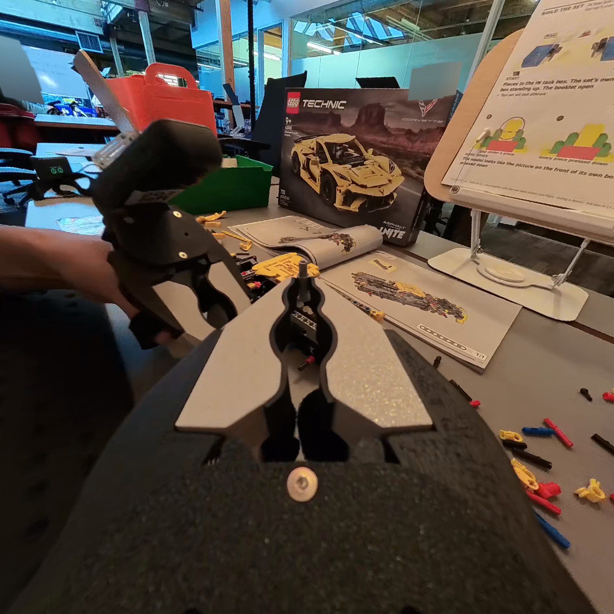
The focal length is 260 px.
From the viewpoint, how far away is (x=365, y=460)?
2.21 inches

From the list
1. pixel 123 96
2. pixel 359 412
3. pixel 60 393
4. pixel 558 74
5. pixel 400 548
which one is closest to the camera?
pixel 400 548

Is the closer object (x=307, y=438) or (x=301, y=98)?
(x=307, y=438)

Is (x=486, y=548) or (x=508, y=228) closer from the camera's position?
(x=486, y=548)

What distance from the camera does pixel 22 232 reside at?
0.216 metres

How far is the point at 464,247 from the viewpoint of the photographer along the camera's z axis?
578 millimetres

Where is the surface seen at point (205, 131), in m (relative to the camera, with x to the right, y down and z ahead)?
(-0.063, -0.109, 0.159)

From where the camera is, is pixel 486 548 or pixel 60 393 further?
pixel 60 393

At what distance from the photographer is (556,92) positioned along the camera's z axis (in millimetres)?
334

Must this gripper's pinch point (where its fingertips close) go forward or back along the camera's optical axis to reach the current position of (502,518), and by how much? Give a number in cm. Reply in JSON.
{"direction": "back", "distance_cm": 10.4}

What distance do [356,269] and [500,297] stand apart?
231mm

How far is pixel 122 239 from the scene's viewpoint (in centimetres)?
18.1

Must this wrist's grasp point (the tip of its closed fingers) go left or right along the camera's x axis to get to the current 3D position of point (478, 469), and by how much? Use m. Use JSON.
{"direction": "right", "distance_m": 0.038}

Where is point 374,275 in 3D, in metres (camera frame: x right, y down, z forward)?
(0.112, -0.052, 0.426)

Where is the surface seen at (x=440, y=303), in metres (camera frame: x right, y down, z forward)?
(0.195, -0.005, 0.376)

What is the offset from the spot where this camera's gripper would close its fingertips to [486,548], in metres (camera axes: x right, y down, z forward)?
(0.030, 0.054, -0.110)

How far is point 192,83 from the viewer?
0.952 metres

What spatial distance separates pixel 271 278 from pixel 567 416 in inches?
12.27

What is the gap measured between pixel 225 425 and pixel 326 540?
0.033 meters

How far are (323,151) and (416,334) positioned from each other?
482 millimetres

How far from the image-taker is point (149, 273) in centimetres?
18.9

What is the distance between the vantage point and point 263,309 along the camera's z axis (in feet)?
0.348

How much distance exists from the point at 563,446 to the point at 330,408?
262mm

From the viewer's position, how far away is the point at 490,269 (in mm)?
470

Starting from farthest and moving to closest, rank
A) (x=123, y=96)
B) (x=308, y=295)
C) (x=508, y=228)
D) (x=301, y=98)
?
(x=508, y=228) > (x=123, y=96) > (x=301, y=98) > (x=308, y=295)

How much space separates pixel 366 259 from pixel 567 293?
13.25 inches

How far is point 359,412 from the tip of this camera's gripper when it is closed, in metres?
0.096
